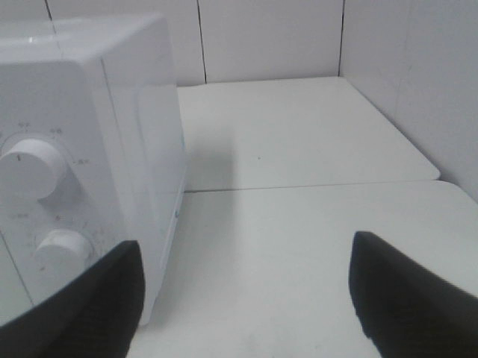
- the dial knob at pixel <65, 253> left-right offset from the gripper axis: Left: 121 mm
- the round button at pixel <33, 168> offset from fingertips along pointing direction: 122 mm
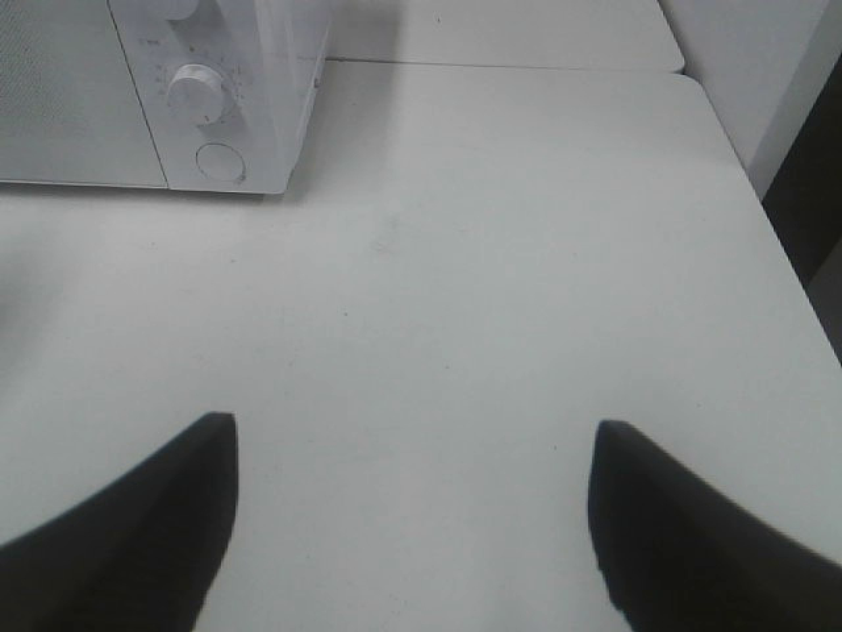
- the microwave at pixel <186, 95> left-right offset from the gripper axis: Left: 150 mm
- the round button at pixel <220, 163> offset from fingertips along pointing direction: 406 mm
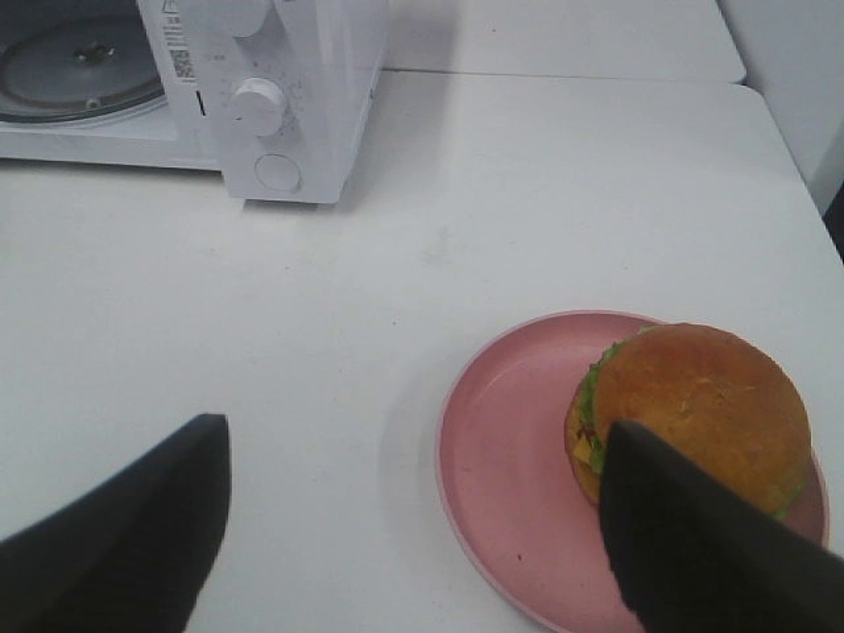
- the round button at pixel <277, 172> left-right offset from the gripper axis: Left: 105 mm
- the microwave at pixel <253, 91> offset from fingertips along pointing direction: 368 mm
